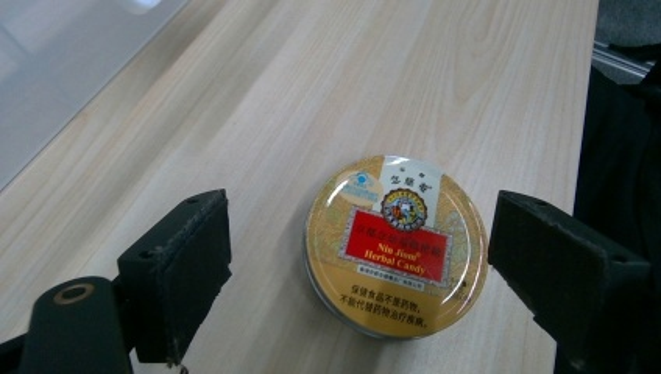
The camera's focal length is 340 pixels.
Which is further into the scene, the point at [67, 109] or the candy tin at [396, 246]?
It's the point at [67, 109].

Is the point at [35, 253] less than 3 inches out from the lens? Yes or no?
no

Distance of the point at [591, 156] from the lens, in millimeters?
About 266 millimeters.

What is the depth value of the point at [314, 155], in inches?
Depth: 6.5 inches.

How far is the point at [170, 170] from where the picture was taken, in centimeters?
15.5 centimeters or so.

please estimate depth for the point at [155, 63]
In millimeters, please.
About 178 millimeters.

